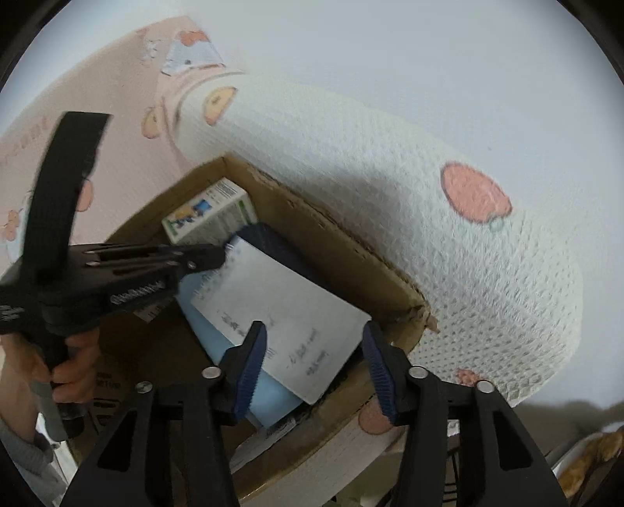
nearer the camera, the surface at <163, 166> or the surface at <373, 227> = surface at <373, 227>
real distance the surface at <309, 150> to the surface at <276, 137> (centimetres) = 3.7
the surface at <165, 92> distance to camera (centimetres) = 28.0
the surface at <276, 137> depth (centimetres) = 18.5
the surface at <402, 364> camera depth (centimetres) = 8.2
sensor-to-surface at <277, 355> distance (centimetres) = 16.5
